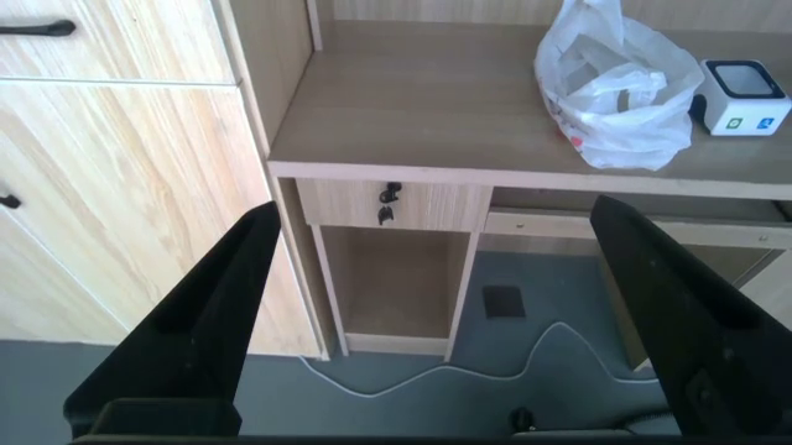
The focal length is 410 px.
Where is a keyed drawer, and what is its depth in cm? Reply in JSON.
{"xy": [413, 205], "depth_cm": 60.2}
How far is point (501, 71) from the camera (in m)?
0.692
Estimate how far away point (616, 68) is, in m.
0.493
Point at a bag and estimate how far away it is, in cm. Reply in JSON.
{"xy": [620, 79], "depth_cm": 48.1}
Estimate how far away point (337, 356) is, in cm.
103.0
